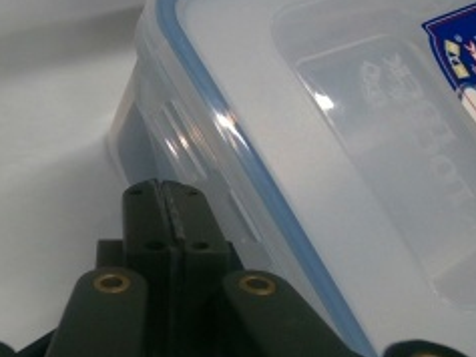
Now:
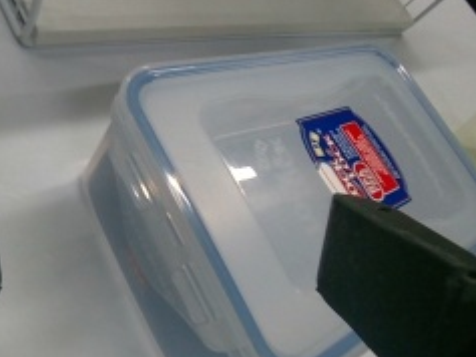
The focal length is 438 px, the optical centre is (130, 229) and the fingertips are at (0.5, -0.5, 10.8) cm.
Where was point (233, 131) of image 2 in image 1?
[325, 50]
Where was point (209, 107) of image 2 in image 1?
[287, 16]
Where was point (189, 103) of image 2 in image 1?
[255, 12]
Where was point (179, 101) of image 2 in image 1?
[239, 10]
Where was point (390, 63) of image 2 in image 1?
out of view
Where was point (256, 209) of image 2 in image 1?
[366, 169]
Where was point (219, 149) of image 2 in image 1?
[304, 78]
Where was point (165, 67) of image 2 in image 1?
out of view
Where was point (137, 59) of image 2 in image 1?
out of view
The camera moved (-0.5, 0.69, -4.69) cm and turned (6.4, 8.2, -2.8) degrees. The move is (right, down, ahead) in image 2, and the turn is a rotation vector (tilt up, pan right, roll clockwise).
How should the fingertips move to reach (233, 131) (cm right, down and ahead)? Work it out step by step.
Match in image 1: (325, 50)
Lens distortion: small
Without the rotation = (325, 50) rotated by (-6.4, -8.2, 2.8) degrees = (255, 120)
Shift in x = 255 - 233 = 22 px
Pixels from centre = 255 - 130 = 125 px
Depth = (focal length * move right - pixels from centre * move ahead) / shift = (438 * (-0.5) - 125 * (-4.69)) / 22 = (-219 - (-586.25)) / 22 = 367.25 / 22 = 16.7 cm
Right of the camera = (x - centre x) * depth / focal length = (233 - 130) * 16.7 / 438 = 3.9 cm
Down from the camera = (y - centre y) * depth / focal length = (131 - 229) * 16.7 / 438 = -3.7 cm
Offset = (right, down, depth) - fingertips = (3.9, -3.7, 16.7) - (0.5, -0.5, 10.8) = (3.4, -3.2, 5.9) cm
Between the fingers? no
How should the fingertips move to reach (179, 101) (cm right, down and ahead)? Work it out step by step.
Match in image 1: (239, 10)
Lens distortion: small
Without the rotation = (239, 10) rotated by (-6.4, -8.2, 2.8) degrees = (179, 76)
Shift in y = 76 - 101 = -25 px
Pixels from centre = 76 - 229 = -153 px
Depth = (focal length * move down - pixels from centre * move ahead) / shift = (438 * 0.69 - (-153) * (-4.69)) / (-25) = (302.22 - 717.57) / (-25) = -415.35 / (-25) = 16.6 cm
Right of the camera = (x - centre x) * depth / focal length = (179 - 130) * 16.6 / 438 = 1.9 cm
Down from the camera = (y - centre y) * depth / focal length = (101 - 229) * 16.6 / 438 = -4.9 cm
Offset = (right, down, depth) - fingertips = (1.9, -4.9, 16.6) - (0.5, -0.5, 10.8) = (1.4, -4.4, 5.8) cm
Between the fingers? no
